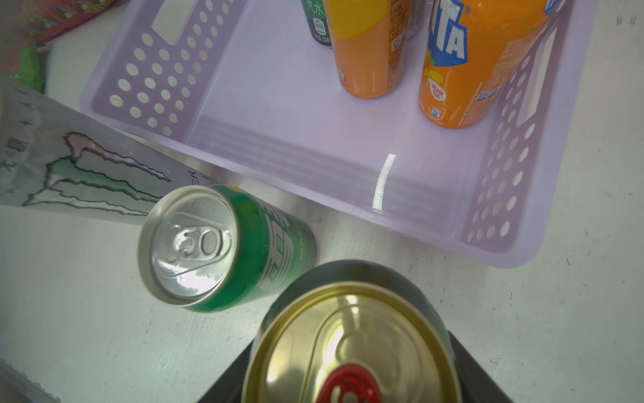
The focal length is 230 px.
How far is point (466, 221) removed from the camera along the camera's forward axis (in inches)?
7.51

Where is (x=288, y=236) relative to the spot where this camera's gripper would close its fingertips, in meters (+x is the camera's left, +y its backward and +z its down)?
(0.034, -0.050, -0.035)

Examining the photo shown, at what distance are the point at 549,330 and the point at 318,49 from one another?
0.325 metres

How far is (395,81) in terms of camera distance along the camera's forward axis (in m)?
0.213

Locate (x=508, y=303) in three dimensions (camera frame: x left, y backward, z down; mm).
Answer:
(-136, -181, 69)

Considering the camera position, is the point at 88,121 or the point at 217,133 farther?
the point at 217,133

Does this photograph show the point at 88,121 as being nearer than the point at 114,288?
Yes

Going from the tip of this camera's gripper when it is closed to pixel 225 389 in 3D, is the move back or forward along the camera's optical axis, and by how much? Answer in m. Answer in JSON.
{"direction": "back", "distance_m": 0.034}

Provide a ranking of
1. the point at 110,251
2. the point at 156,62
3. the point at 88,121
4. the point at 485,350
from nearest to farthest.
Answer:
the point at 88,121
the point at 485,350
the point at 156,62
the point at 110,251

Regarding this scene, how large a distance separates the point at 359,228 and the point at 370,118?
105 millimetres

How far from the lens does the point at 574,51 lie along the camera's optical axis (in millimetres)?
129

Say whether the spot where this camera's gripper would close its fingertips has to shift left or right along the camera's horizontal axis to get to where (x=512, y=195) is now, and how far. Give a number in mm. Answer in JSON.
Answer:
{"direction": "right", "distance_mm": 103}

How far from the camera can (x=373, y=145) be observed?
222 mm

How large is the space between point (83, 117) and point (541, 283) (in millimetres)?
326

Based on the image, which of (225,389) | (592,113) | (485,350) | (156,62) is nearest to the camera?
(225,389)

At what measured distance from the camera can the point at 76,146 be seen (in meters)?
0.115

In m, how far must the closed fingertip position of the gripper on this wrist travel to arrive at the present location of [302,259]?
0.084

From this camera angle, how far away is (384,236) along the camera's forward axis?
20.4 cm

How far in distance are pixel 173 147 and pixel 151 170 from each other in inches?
0.79

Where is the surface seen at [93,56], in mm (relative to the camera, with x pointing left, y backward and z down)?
(333, -304, -194)

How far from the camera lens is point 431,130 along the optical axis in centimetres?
21.6

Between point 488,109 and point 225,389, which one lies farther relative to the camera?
point 488,109

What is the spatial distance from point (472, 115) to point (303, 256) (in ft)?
0.579

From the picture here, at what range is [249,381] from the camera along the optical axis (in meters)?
0.060

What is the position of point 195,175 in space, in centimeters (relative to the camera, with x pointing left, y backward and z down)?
(12.3, -19.1, -2.8)

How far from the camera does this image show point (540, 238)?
11.4 cm

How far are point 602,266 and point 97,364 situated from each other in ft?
1.521
